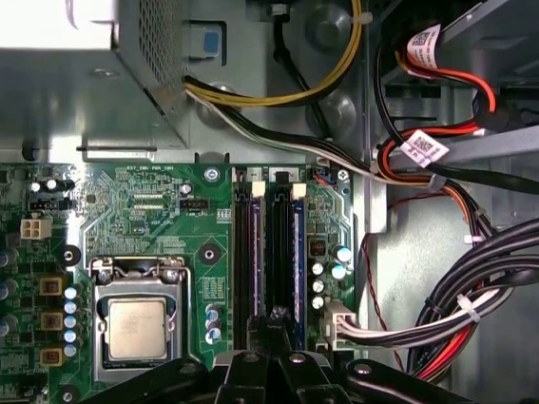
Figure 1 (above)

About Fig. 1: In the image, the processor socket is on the left.
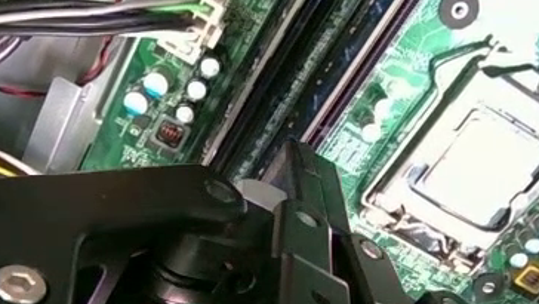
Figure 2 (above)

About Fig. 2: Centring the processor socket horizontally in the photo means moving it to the left.
